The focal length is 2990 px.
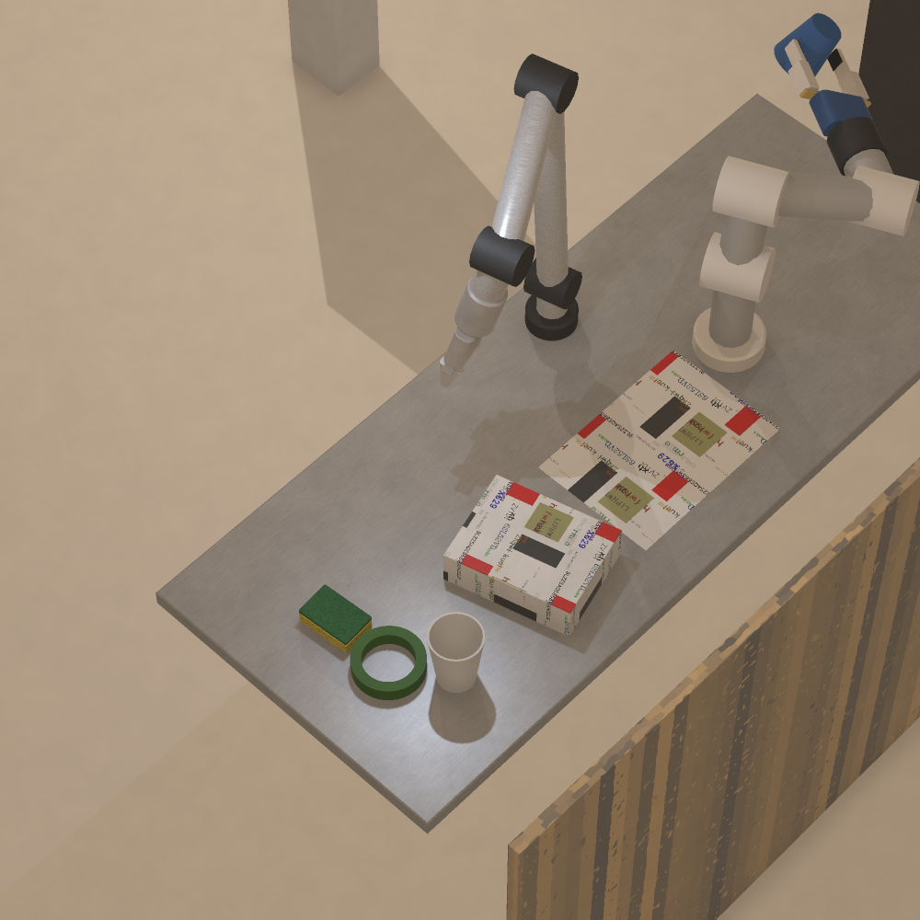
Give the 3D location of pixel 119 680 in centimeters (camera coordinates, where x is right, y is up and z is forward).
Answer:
(-56.6, -36.6, 497.0)

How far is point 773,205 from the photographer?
13.769 feet

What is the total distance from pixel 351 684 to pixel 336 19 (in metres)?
1.80

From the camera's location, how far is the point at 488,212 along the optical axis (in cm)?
554.9

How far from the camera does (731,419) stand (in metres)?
4.40

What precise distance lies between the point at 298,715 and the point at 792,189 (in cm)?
101.4

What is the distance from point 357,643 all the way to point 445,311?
137.5 cm

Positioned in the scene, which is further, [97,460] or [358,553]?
[97,460]

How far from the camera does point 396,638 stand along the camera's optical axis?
163.94 inches

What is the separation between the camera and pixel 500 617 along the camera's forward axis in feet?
13.79

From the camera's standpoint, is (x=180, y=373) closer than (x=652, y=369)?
No

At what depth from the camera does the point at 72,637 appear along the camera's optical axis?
197.59 inches

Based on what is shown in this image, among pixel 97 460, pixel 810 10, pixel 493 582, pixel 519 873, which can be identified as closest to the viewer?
pixel 519 873

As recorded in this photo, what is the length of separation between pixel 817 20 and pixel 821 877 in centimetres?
135.6

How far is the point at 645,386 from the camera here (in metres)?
4.43

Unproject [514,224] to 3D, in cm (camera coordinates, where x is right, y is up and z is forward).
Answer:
(7.3, 31.2, 396.6)

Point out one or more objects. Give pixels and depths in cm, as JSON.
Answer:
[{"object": "box", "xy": [532, 555], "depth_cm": 418.7}]

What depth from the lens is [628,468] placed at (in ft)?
14.27
